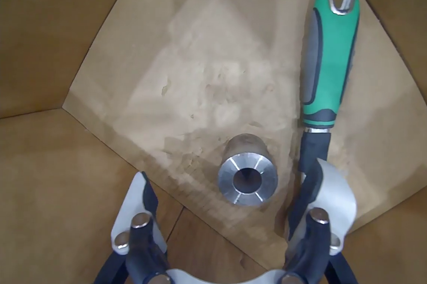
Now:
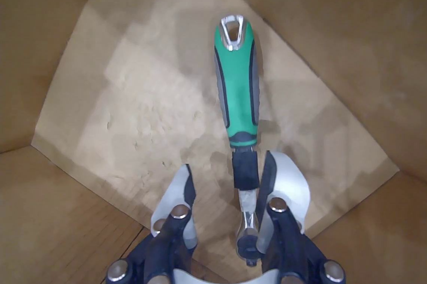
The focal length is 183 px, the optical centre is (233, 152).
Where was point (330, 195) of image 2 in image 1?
[388, 185]
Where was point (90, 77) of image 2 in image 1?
[150, 31]
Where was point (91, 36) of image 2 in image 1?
out of view
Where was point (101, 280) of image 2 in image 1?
hidden
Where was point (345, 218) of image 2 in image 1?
[396, 209]
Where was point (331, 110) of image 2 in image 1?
[408, 97]
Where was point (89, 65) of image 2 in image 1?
[150, 16]
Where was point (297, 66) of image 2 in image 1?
[386, 46]
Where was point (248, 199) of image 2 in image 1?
hidden
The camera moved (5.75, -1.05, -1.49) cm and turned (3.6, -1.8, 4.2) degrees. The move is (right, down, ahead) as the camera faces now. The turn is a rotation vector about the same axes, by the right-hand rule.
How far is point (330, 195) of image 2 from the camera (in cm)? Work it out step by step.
Same point in image 1: (388, 185)
Lens distortion: too large to triangulate
Estimated depth ≈ 17.0 cm
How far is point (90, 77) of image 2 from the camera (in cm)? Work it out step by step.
Same point in image 1: (150, 31)
Lens distortion: too large to triangulate
Estimated depth ≈ 14.6 cm
